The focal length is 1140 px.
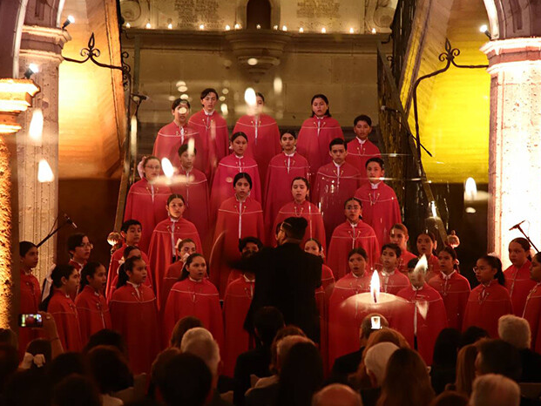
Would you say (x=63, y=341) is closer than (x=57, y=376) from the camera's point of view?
No

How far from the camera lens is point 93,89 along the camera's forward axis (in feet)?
50.0

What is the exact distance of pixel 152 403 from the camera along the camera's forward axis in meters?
4.85

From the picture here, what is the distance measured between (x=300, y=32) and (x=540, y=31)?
840 centimetres

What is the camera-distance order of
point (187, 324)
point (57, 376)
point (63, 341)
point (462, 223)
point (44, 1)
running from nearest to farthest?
point (57, 376) < point (187, 324) < point (63, 341) < point (44, 1) < point (462, 223)

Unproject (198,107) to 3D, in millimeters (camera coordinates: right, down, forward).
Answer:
(-1172, -1547, 18505)

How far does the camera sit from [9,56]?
8.83 meters

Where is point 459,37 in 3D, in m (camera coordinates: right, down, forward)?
(2.43, -2.12, 14.65)

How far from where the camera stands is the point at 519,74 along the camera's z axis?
36.5 feet

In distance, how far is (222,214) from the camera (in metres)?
12.3

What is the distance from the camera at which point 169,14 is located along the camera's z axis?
18913mm

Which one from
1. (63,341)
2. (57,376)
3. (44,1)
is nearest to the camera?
(57,376)

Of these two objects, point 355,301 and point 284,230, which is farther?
point 355,301

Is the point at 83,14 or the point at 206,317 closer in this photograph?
the point at 206,317

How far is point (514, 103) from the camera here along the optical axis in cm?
1119

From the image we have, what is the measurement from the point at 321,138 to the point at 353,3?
5890mm

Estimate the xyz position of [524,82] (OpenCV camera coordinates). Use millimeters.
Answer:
(2478, -1176, 11107)

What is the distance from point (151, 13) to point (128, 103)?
4107mm

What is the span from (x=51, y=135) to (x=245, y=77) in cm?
780

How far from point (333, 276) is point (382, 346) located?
499 centimetres

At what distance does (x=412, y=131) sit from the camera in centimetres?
1634

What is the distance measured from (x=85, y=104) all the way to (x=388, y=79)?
4076 millimetres

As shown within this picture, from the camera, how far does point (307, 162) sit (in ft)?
43.4
